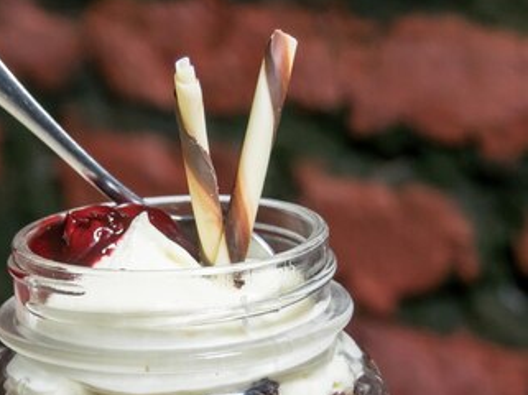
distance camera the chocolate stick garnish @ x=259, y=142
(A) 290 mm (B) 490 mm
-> B
